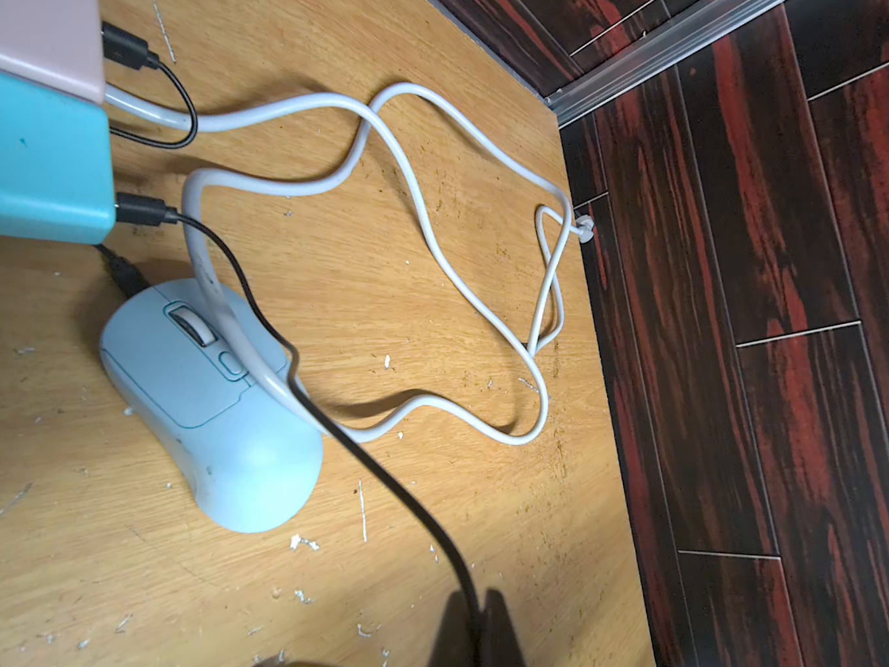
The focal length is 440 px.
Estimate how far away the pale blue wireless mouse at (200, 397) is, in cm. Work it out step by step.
Physical size: about 10.6 cm
Edges: (124, 305), (295, 513)
Apparent size = sqrt((295 - 124)^2 + (513 - 305)^2) = 269 px
Distance from the camera = focal length * physical size / apparent size = 440 * 10.6 / 269 = 17.3 cm
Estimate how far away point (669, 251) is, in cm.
54.5
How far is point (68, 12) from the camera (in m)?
0.132
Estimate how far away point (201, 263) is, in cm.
17.1
